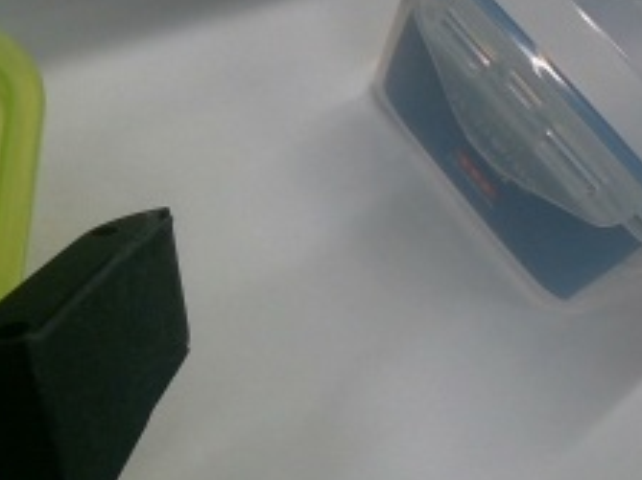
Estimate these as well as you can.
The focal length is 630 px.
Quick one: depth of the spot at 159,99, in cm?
20.6 cm
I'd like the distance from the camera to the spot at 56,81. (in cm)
20.1 cm
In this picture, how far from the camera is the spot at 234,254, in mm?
186 mm
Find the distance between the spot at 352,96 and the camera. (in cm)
22.3 cm
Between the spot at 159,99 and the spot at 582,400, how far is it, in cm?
16.3 cm
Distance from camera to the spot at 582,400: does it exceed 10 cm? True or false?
True
